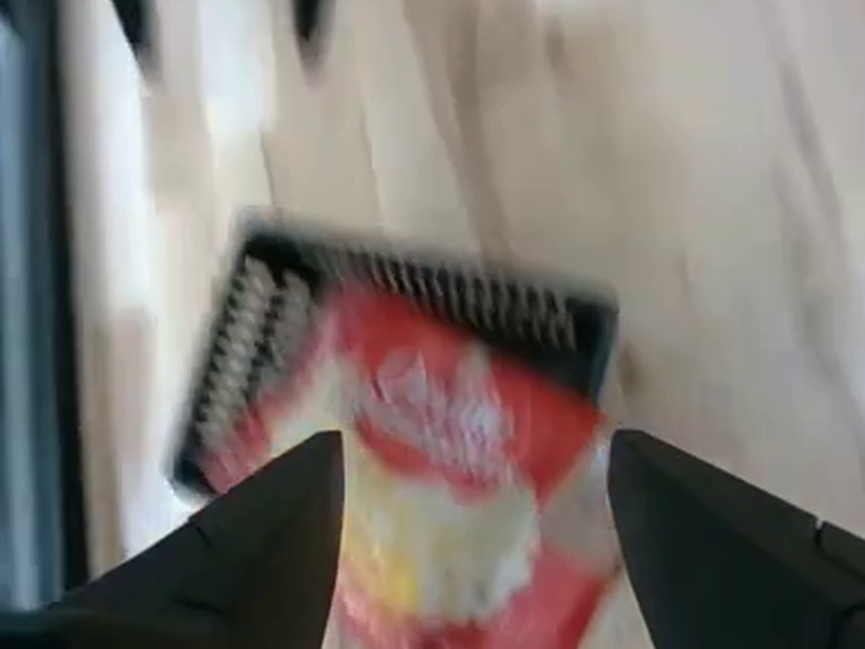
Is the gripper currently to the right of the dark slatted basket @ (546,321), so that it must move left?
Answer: nope
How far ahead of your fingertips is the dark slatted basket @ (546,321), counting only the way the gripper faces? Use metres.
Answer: The dark slatted basket @ (546,321) is 0.137 metres ahead.
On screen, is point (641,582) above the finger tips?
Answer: Nope.
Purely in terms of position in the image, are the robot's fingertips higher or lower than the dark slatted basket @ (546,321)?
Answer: The robot's fingertips are lower in the image.
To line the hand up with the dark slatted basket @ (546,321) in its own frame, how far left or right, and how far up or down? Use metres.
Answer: Aligning the claw with the dark slatted basket @ (546,321) in the gripper's frame takes 0.034 metres right and 0.027 metres down.
